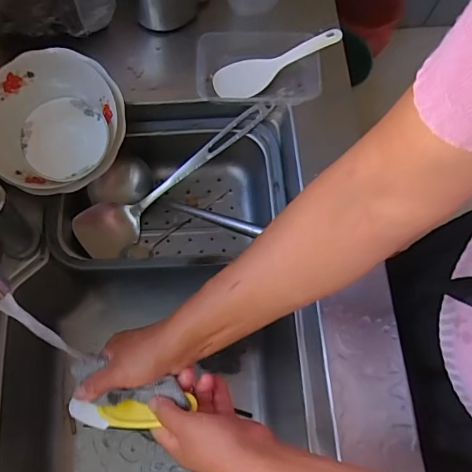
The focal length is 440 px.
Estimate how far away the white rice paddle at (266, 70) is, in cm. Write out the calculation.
Endpoints: (212, 84), (341, 39)
True span ≈ 19.9 cm
Span in the image = √((341 − 212)² + (84 − 39)²) = 137 px
Distance from the camera = focal length × true span / span in the image = 440 × 19.9 / 137 = 63.9 cm
